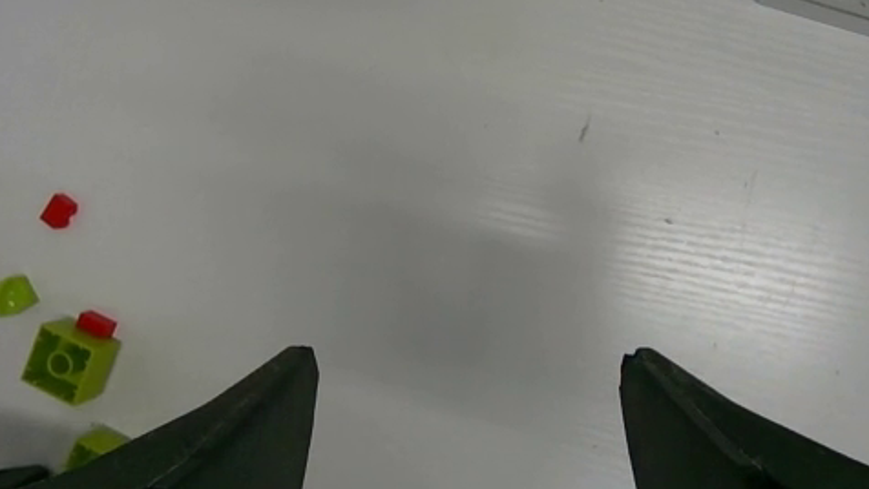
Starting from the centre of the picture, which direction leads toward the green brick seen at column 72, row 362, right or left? left
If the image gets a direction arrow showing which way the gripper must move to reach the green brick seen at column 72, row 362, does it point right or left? left
